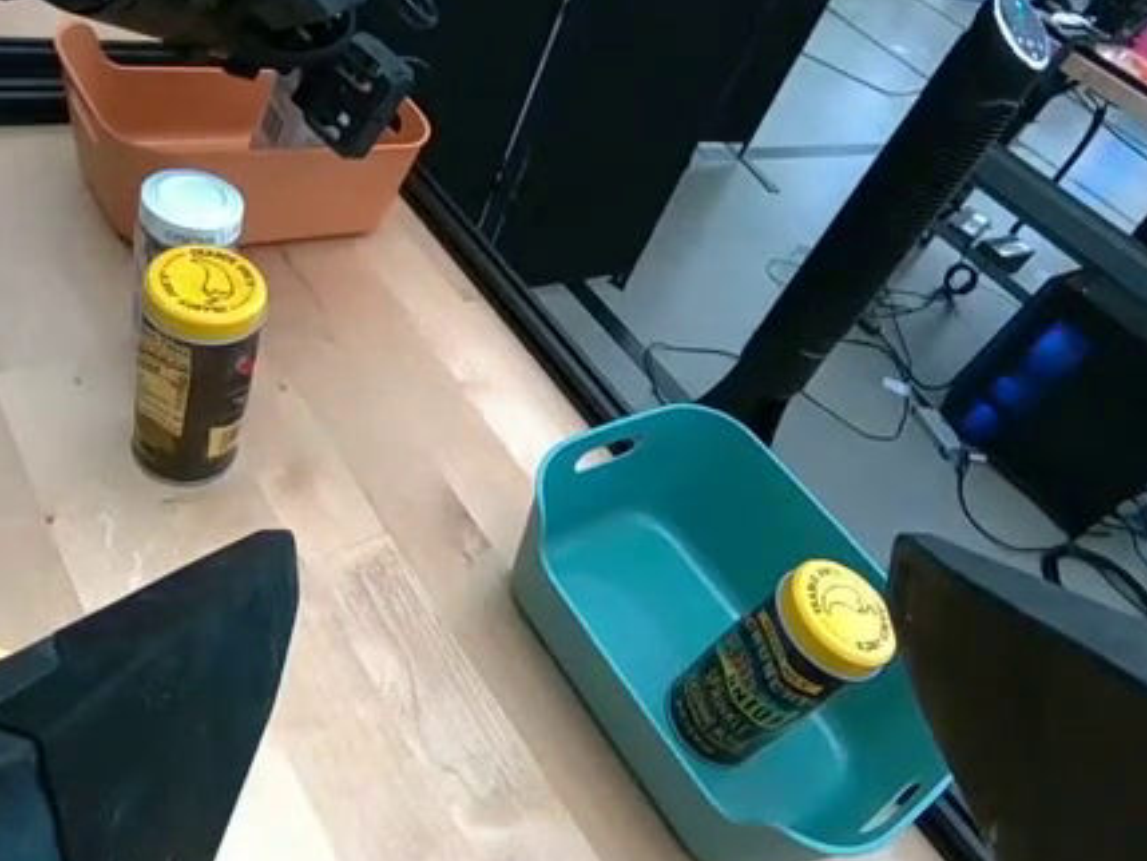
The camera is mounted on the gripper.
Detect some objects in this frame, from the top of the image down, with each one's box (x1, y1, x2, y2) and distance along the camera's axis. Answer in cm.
white-lidded canister: [134, 168, 246, 283]; 38.2 cm
yellow-lidded black canister: [134, 246, 267, 484]; 34.6 cm
yellow-lidded black canister: [668, 559, 896, 765]; 33.4 cm

